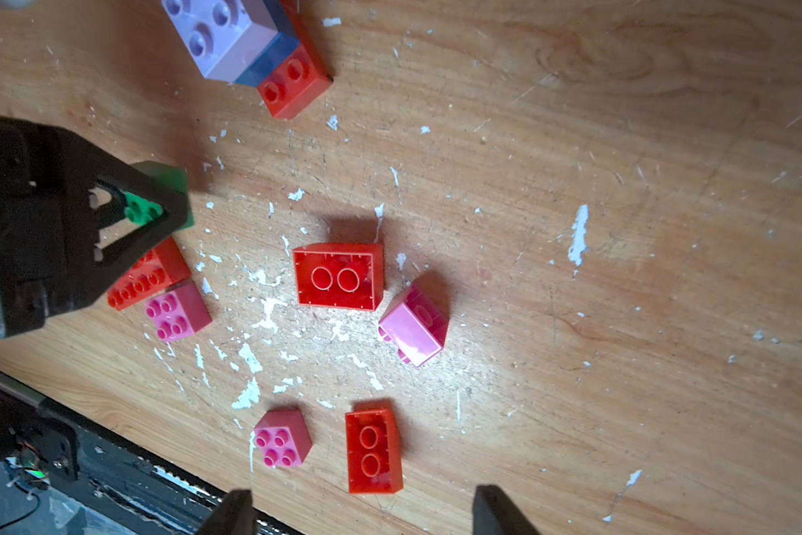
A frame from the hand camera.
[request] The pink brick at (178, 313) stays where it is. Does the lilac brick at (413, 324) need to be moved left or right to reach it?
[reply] left
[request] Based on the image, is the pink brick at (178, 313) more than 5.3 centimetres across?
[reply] No
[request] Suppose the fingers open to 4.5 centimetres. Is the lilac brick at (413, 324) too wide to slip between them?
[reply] No
